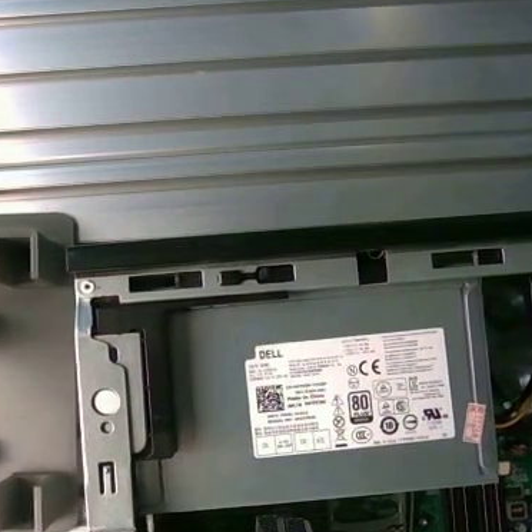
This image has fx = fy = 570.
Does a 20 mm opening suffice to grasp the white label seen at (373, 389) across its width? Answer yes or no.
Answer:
No
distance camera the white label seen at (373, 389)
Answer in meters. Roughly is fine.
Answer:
~0.22 m
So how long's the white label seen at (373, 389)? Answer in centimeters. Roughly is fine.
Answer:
~8 cm
